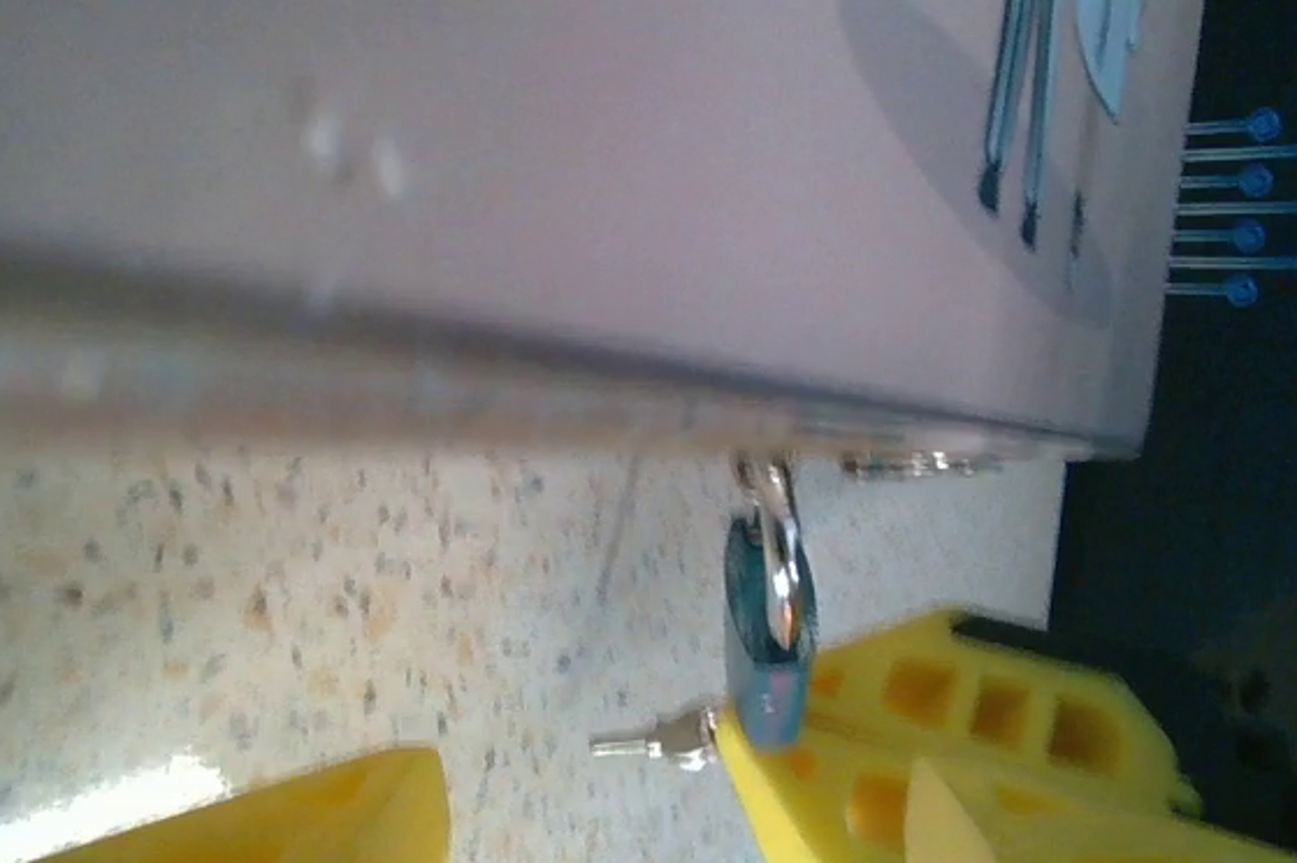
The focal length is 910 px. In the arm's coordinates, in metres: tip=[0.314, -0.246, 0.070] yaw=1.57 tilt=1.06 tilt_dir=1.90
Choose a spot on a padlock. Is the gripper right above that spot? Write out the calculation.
Padlock: at (757, 622)
Spot straight below the gripper: (308, 666)
Offset right in the picture: about 0.026 m
Offset up in the picture: about 0.009 m
Picture right, in the arm's axes = (cos(yaw), sin(yaw)) = (cos(1.57), sin(1.57)) = (0.001, 1.000)
Picture up, in the arm's axes = (-sin(yaw), cos(yaw)) = (-1.000, 0.001)
Move = offset right * picture right + offset up * picture up = 0.026 * (0.001, 1.000) + 0.009 * (-1.000, 0.001) = (-0.009, 0.026) m
New position = tip + move = (0.314, -0.246) + (-0.009, 0.026) = (0.305, -0.220) m
Length of the move = sqrt((-0.009)^2 + 0.026^2) = 0.028 m
Lined up (within 0.02 m)? 0.028 >= 0.02, so no
